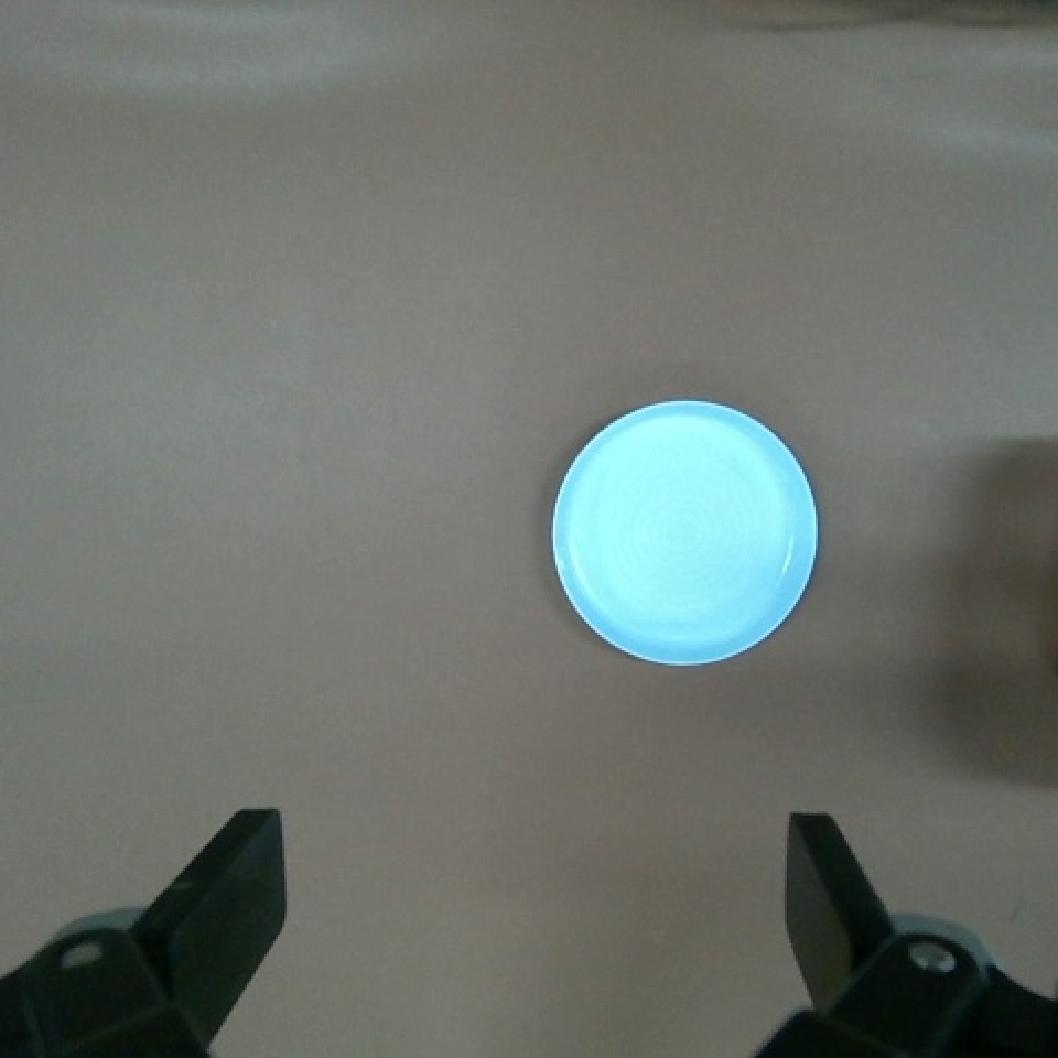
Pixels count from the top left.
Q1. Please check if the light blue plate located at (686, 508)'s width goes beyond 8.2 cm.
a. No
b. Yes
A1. b. Yes

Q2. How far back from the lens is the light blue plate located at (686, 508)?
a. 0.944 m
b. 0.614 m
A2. b. 0.614 m

